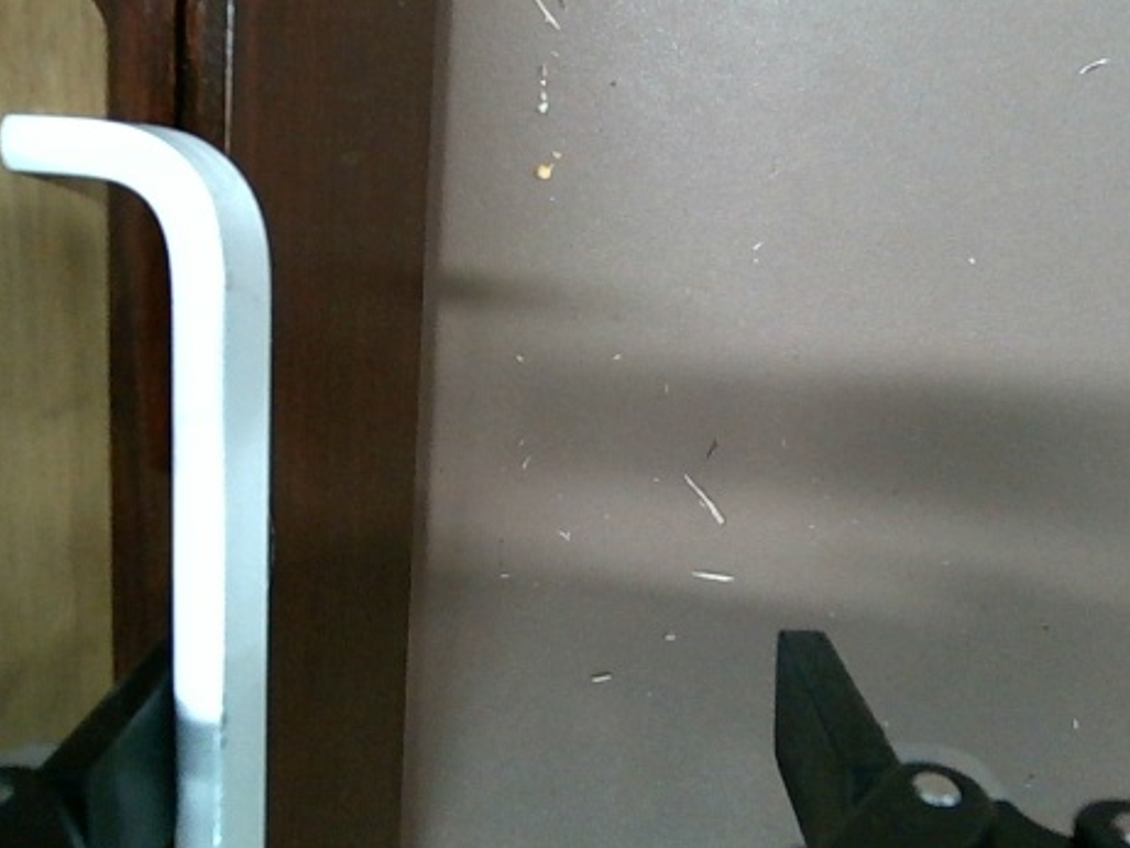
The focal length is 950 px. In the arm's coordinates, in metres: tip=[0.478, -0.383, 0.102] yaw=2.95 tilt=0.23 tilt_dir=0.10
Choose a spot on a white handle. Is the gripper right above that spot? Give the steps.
White handle: at (199, 196)
Spot straight below the gripper: (609, 451)
Gap right in the image ≈ -0.022 m
Gap up in the image ≈ 0.081 m
Image right, in the arm's axes = (cos(yaw), sin(yaw)) = (cos(2.95), sin(2.95)) = (-0.982, 0.190)
Image up, in the arm's axes = (-sin(yaw), cos(yaw)) = (-0.190, -0.982)
Move = gap right × image right + gap up × image up = -0.022 × (-0.982, 0.190) + 0.081 × (-0.190, -0.982) = (0.006, -0.084) m
Target = tip + move = (0.478, -0.383) + (0.006, -0.084) = (0.484, -0.467) m
Length of the move = √(0.006² + (-0.084)²) = 0.084 m
Lined up (within 0.02 m)? 0.084 ≥ 0.02, so no
